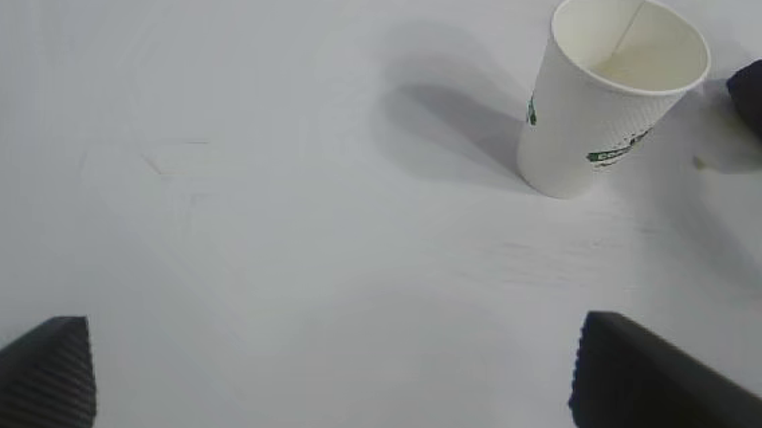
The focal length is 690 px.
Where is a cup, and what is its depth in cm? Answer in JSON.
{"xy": [604, 95], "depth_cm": 38.2}
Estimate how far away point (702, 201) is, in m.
0.490
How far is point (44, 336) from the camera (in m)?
0.109
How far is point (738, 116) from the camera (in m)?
0.548
